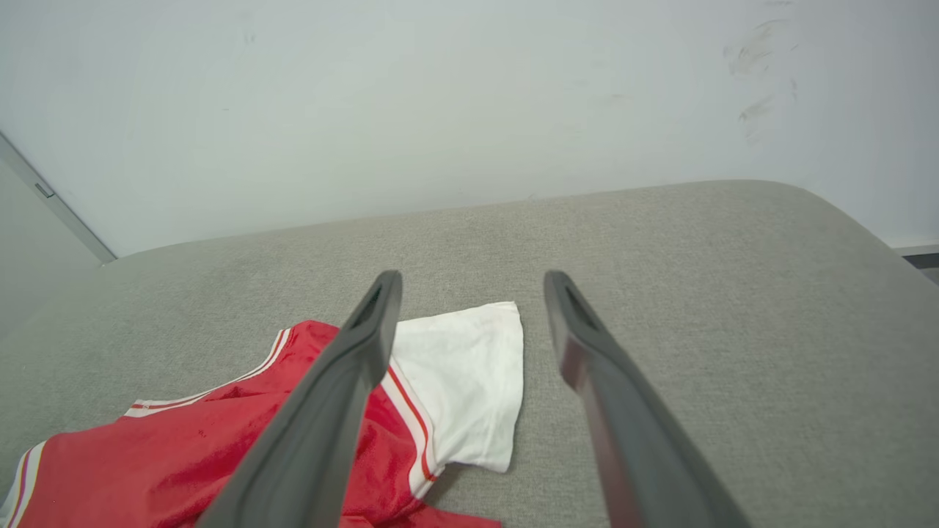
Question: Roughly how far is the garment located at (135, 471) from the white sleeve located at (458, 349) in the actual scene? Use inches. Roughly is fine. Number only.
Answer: 9

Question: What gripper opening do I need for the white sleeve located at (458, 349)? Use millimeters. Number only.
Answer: 77

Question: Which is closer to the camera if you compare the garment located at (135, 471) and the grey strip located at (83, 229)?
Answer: garment

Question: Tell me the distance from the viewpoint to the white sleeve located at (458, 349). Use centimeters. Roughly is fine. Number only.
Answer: 28

